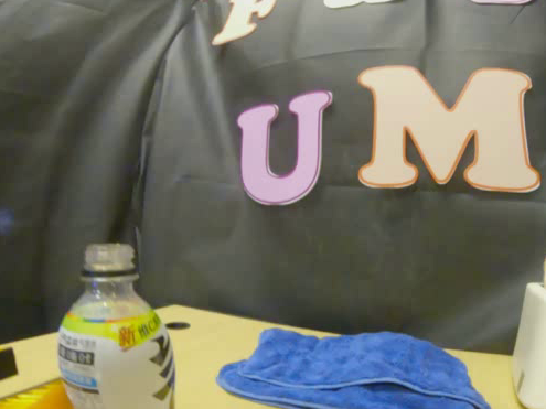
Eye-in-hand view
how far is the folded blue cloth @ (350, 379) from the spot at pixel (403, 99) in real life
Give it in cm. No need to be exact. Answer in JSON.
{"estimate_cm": 66}
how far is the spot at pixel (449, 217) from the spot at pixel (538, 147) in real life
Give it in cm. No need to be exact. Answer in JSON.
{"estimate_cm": 26}
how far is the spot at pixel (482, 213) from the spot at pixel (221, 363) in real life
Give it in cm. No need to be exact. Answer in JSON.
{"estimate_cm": 57}
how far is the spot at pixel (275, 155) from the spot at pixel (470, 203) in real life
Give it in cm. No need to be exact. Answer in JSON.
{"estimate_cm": 48}
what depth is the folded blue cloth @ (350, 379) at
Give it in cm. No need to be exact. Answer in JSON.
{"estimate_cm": 36}
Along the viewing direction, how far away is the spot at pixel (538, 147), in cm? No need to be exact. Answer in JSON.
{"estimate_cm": 56}
